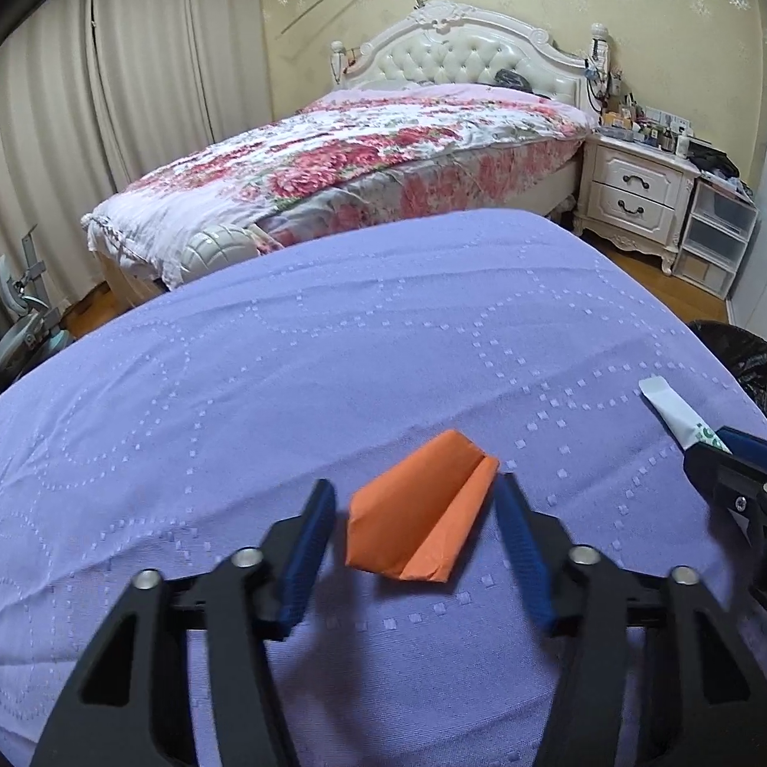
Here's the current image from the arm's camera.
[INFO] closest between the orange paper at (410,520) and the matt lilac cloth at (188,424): The orange paper
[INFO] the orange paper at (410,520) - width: 4 centimetres
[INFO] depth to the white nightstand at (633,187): 117 centimetres
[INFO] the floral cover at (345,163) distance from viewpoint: 47 centimetres
